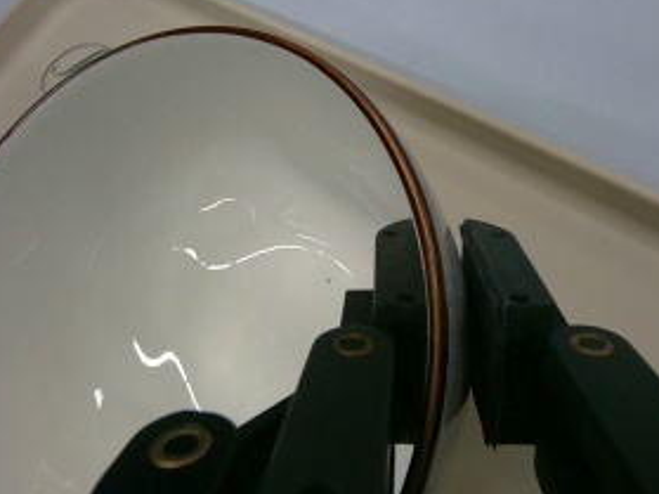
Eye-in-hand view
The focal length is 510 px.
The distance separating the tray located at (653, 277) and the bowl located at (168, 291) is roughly 134 mm.
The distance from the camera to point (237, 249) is 155 mm.
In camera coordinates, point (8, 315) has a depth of 146 mm.
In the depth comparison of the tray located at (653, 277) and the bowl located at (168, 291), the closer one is the tray.
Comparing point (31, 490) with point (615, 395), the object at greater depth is point (31, 490).
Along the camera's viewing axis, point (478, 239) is 92 mm out.
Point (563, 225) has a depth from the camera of 130 mm.
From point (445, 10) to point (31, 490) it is 181 mm.
